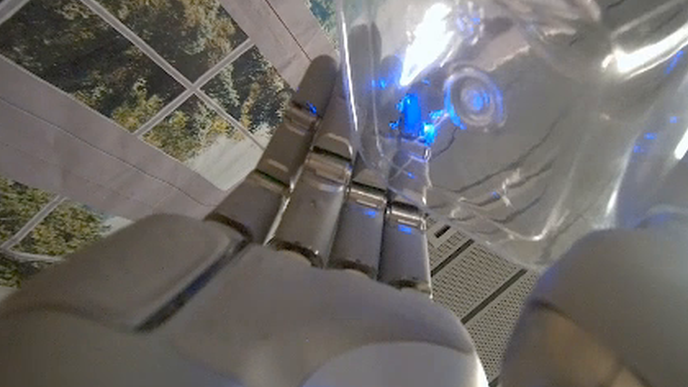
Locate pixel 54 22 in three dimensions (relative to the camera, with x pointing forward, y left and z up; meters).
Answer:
(0.485, 0.339, 0.190)

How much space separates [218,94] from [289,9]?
0.171 m

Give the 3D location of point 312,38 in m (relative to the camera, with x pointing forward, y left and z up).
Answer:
(0.618, 0.050, 0.240)

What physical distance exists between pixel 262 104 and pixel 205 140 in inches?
4.51

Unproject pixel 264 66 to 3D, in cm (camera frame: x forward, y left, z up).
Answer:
(62.4, 12.7, 19.5)

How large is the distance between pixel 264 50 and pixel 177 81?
0.443 feet

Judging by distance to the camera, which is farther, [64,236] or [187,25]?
[64,236]

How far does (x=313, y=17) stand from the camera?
0.595 m

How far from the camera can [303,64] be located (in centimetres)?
64.7

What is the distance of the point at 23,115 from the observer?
1.784 ft

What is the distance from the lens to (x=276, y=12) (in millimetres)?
570

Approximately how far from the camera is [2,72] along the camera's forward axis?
50.2cm

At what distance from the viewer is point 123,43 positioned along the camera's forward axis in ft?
1.732

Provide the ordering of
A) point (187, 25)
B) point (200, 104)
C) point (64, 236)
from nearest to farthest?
point (187, 25)
point (200, 104)
point (64, 236)

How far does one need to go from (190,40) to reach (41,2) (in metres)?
0.154

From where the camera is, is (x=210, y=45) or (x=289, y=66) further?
(x=289, y=66)

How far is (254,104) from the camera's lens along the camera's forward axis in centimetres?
66.5

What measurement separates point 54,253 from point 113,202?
13.4cm

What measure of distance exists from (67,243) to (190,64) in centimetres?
38.0

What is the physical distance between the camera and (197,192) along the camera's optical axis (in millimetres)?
753

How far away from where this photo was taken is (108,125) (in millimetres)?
597

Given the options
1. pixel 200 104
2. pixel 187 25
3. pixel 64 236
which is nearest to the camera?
pixel 187 25
